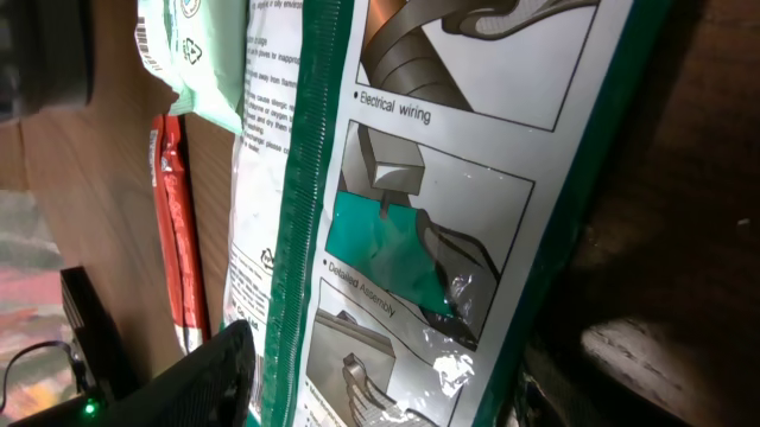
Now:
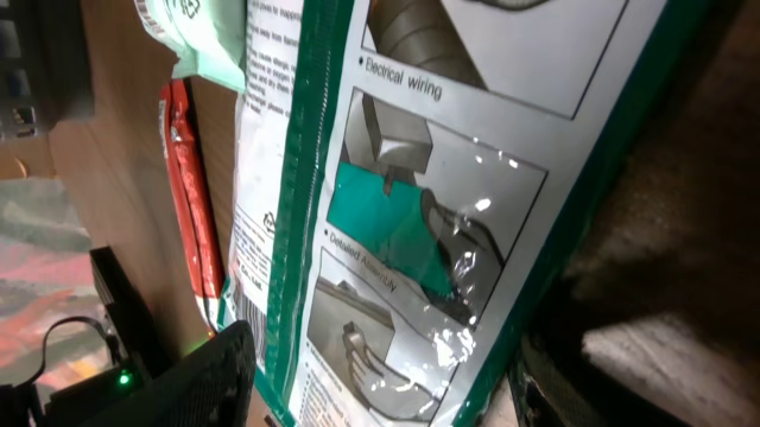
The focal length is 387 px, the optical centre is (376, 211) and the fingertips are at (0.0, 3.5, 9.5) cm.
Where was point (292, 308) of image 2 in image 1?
[290, 346]
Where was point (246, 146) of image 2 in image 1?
[243, 185]
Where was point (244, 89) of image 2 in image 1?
[241, 131]
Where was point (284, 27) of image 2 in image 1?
[282, 71]
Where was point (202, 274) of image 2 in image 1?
[183, 303]
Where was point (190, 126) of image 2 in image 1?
[181, 157]
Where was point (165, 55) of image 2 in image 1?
[163, 87]
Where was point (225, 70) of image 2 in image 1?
[222, 113]
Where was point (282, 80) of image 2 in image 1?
[280, 119]
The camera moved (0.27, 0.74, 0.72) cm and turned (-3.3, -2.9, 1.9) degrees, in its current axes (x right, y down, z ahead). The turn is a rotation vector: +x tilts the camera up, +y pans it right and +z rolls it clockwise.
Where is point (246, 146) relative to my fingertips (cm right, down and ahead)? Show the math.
In image 1: (243, 185)
Lens distortion: small
Corrected for the turn = (243, 185) rotated by (3.3, 2.9, -1.9) degrees = (263, 167)
Disparity in y = 167 − 146 = 21 px
Pixels from centre = 167 − 211 = -44 px
Depth = (focal length × move down − pixels from centre × move ahead) / disparity = (387 × 0.74 − (-44) × 0.72) / 21 = (286.38 − (-31.68)) / 21 = 318.06 / 21 = 15.1 cm
Right of the camera = (x − centre x) × depth / focal length = (246 − 376) × 15.1 / 387 = -5.1 cm
Down from the camera = (y − centre y) × depth / focal length = (146 − 211) × 15.1 / 387 = -2.5 cm
Offset = (right, down, depth) − fingertips = (-5.1, -2.5, 15.1) − (0.0, 3.5, 9.5) = (-5.1, -6.0, 5.6) cm
Between the fingers? no
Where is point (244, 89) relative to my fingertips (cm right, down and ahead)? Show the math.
In image 1: (241, 131)
Lens distortion: small
Corrected for the turn = (241, 131) rotated by (3.3, 2.9, -1.9) degrees = (258, 113)
Disparity in y = 113 − 89 = 24 px
Pixels from centre = 113 − 211 = -98 px
Depth = (focal length × move down − pixels from centre × move ahead) / disparity = (387 × 0.74 − (-98) × 0.72) / 24 = (286.38 − (-70.56)) / 24 = 356.94 / 24 = 14.9 cm
Right of the camera = (x − centre x) × depth / focal length = (244 − 376) × 14.9 / 387 = -5.1 cm
Down from the camera = (y − centre y) × depth / focal length = (89 − 211) × 14.9 / 387 = -4.7 cm
Offset = (right, down, depth) − fingertips = (-5.1, -4.7, 14.9) − (0.0, 3.5, 9.5) = (-5.1, -8.2, 5.4) cm
Between the fingers? no
